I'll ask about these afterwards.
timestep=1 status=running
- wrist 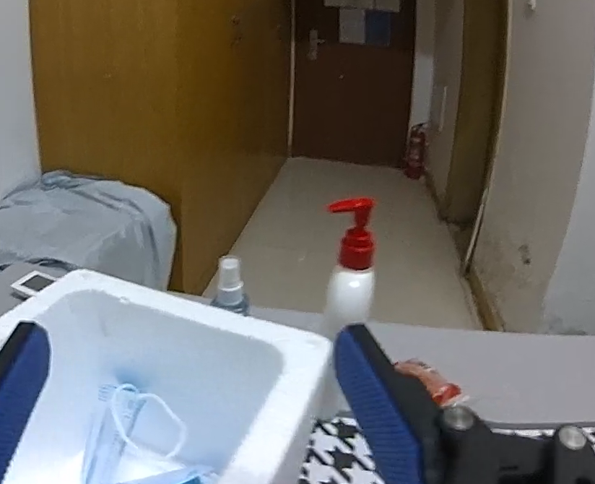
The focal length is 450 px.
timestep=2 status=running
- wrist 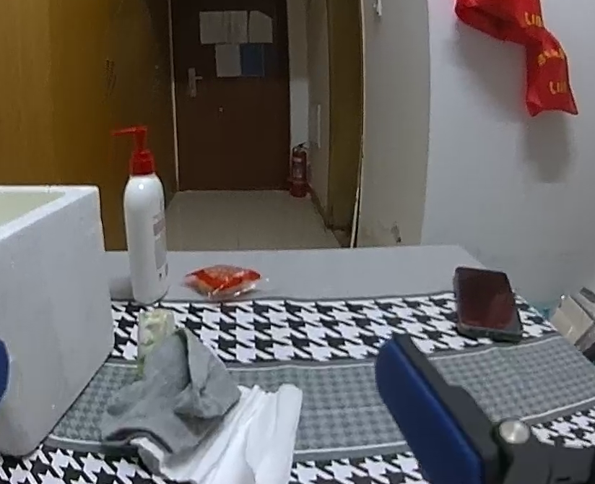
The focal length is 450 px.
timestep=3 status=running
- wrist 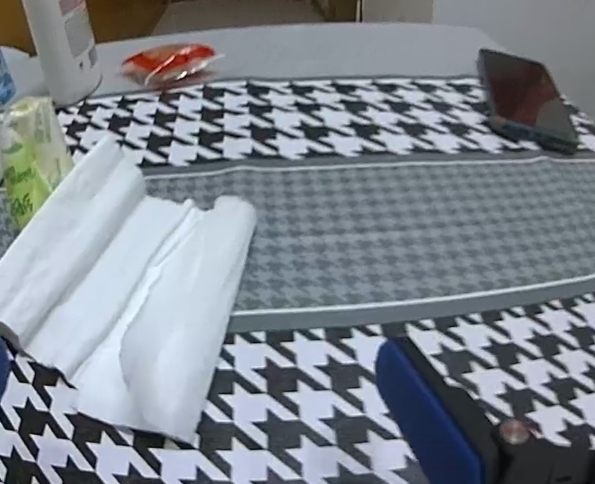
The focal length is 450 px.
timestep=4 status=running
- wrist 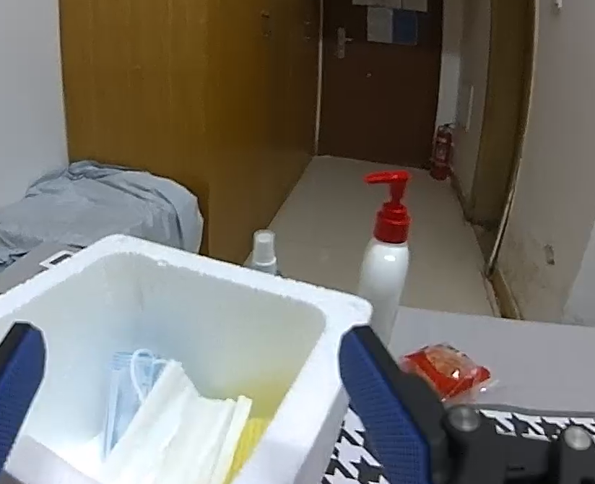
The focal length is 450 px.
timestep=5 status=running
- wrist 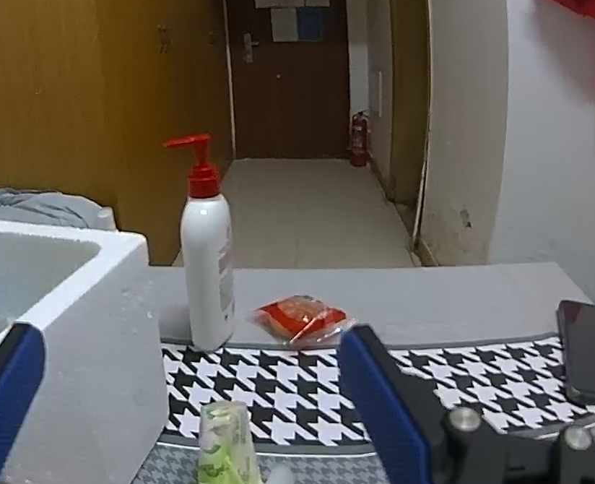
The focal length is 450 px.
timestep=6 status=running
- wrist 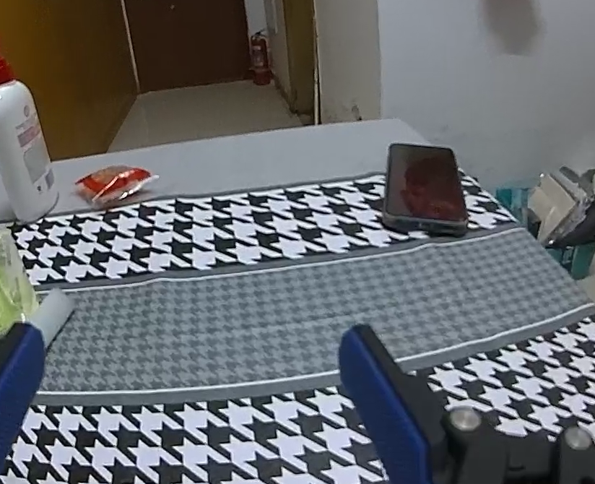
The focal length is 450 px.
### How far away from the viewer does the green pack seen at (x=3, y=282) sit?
0.25 m.

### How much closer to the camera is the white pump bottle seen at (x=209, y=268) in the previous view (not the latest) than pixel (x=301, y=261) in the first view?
1.90 m.

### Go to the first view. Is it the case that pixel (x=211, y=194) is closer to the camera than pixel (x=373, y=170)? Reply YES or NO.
YES.

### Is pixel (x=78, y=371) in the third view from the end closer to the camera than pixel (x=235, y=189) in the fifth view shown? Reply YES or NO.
YES.

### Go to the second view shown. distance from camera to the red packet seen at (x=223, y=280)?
0.51 m.

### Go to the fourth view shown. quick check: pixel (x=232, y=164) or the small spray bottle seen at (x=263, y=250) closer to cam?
The small spray bottle seen at (x=263, y=250).

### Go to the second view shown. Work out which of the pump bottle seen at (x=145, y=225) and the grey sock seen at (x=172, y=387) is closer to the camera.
The grey sock.

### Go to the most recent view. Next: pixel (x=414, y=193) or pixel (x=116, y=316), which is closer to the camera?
Pixel (x=116, y=316).

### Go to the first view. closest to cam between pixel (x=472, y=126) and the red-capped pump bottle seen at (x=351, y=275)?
The red-capped pump bottle seen at (x=351, y=275).

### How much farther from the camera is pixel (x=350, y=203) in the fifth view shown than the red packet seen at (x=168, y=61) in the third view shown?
2.64 m.

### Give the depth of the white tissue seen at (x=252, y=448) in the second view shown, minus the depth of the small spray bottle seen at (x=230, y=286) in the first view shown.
-0.10 m.

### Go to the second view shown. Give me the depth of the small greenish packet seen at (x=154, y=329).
0.33 m.

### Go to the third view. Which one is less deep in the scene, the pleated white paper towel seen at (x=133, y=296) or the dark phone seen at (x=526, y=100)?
The pleated white paper towel.

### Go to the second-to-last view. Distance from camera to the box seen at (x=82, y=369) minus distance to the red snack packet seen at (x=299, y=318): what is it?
-0.23 m.

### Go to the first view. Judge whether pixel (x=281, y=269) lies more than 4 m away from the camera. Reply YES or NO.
NO.

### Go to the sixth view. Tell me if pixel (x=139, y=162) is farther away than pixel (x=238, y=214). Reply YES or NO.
YES.

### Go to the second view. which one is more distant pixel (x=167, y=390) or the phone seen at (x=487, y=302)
The phone seen at (x=487, y=302).

